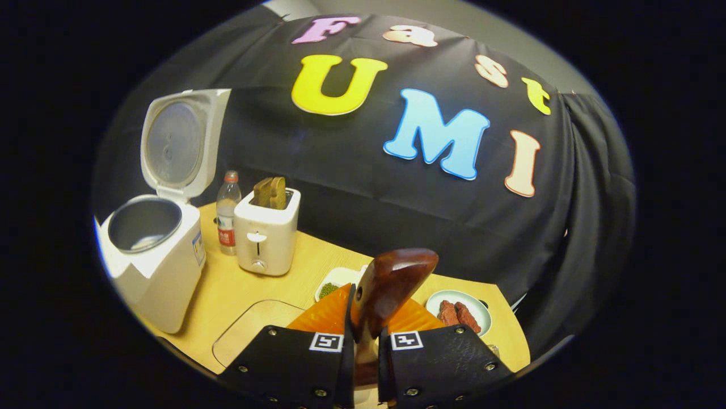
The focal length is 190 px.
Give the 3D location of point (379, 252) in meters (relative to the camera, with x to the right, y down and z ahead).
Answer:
(0.054, 0.178, 0.635)

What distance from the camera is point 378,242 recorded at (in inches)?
24.68

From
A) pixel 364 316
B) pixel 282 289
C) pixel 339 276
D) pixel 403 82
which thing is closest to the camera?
pixel 364 316

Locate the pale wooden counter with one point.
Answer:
[238,296]

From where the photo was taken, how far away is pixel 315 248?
49.4 centimetres

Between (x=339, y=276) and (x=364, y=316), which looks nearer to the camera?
(x=364, y=316)

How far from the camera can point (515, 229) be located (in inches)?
21.13

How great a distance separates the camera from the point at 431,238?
60.3 cm

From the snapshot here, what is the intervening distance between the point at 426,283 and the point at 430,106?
64.0 cm

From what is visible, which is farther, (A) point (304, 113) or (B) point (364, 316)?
(A) point (304, 113)

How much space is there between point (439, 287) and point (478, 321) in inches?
6.92

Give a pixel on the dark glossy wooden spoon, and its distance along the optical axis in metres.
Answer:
[391,284], 0.066 metres

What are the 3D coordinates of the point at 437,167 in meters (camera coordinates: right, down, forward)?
(0.242, -0.153, 0.555)

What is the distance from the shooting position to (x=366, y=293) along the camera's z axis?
0.074 m

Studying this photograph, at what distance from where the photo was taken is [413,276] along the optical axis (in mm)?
65

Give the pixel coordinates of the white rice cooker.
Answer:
(153, 267)

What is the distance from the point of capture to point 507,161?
0.512m

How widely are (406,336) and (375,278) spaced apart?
0.039 metres

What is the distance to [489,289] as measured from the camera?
460mm

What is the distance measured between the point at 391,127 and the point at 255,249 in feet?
1.757
